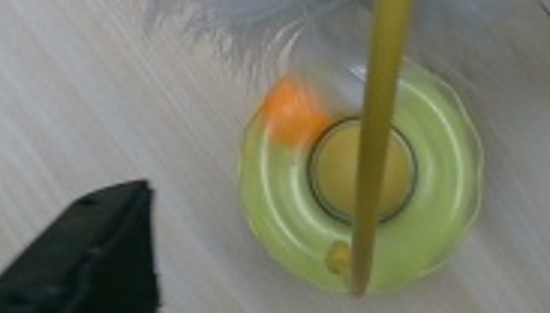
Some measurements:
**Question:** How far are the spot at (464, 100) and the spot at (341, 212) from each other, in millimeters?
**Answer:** Approximately 87 millimeters

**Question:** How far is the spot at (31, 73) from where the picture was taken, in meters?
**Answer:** Approximately 0.28 meters

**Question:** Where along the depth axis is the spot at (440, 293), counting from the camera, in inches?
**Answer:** Approximately 11 inches

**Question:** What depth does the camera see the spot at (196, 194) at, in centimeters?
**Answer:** Approximately 28 centimeters

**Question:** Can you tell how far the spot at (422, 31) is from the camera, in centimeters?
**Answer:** Approximately 28 centimeters

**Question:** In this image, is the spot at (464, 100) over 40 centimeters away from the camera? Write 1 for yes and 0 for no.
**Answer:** 0

